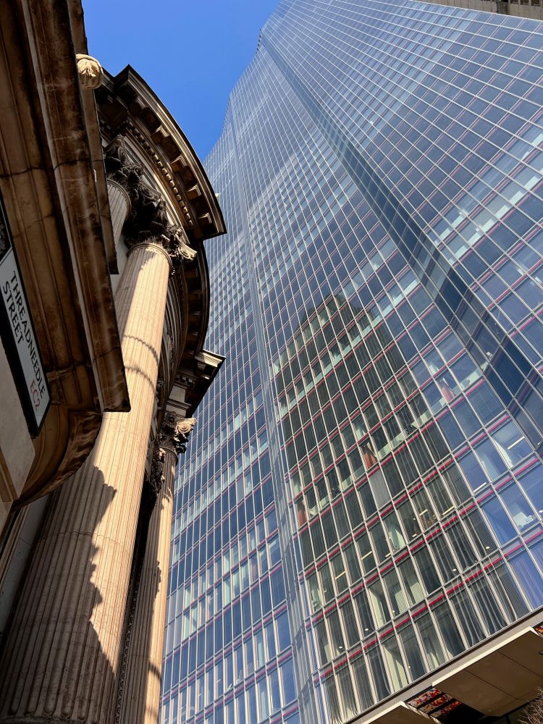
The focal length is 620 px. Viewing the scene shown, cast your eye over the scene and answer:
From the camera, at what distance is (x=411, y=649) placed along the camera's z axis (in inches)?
1292

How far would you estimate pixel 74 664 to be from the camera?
8500 millimetres

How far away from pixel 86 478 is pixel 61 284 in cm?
505

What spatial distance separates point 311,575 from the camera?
43812 mm

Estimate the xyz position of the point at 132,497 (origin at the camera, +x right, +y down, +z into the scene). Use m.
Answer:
(-2.57, 2.52, 11.43)

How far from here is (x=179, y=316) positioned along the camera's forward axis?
22.4m

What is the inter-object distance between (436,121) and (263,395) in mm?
32869

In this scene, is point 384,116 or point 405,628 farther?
point 384,116

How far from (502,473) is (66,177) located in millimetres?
32925

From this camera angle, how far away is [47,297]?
702 cm

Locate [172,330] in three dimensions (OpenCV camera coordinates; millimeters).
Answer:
(-3414, -1088, 21297)

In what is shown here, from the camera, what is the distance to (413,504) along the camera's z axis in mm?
39312

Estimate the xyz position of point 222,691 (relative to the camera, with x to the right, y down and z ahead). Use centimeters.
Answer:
(-363, 2447, 4584)

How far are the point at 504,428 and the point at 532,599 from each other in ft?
34.4

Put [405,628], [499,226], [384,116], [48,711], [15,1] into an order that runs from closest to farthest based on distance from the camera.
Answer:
[15,1] < [48,711] < [405,628] < [499,226] < [384,116]

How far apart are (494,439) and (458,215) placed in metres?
20.0

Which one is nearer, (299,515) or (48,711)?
(48,711)

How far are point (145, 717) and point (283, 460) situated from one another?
1645 inches

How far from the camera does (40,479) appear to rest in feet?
27.1

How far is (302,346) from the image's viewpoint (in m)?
64.4

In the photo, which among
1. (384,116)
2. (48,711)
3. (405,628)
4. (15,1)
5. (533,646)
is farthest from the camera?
(384,116)

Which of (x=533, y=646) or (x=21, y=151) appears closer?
(x=21, y=151)

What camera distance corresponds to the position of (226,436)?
7106 cm
